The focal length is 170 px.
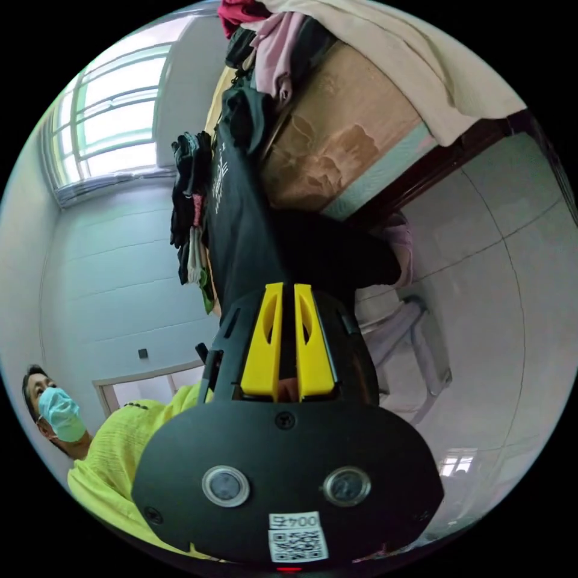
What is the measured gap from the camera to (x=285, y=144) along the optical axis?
0.259 metres

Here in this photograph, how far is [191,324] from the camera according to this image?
2.197m

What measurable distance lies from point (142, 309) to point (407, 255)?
2.994 m

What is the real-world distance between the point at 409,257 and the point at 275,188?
26.51 inches

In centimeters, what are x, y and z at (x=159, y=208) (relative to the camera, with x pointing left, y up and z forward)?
(243.2, 160.8, 232.3)

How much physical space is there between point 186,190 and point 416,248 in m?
1.604

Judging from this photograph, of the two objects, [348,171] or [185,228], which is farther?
[185,228]

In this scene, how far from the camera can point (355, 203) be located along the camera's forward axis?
1.384ft

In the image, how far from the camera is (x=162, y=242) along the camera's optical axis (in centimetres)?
225.3

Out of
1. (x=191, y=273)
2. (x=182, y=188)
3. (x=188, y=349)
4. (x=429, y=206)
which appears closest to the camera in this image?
(x=429, y=206)

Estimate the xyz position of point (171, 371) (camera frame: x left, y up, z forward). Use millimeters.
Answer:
(1669, -1073, 1876)

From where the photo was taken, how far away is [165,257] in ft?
7.322

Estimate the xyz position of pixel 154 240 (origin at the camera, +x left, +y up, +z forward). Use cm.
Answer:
(226.6, 90.4, 219.1)

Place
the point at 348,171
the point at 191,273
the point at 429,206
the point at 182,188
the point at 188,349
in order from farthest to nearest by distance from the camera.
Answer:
1. the point at 188,349
2. the point at 191,273
3. the point at 182,188
4. the point at 429,206
5. the point at 348,171

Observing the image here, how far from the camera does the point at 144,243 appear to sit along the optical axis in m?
2.094

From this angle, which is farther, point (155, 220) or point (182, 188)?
point (155, 220)

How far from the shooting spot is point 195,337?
217.9 centimetres

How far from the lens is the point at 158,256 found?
2.176 m

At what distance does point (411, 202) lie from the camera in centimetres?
62.0

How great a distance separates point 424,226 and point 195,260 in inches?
64.82

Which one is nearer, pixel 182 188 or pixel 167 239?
pixel 182 188

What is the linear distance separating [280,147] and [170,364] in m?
2.664

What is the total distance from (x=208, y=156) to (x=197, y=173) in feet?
0.526
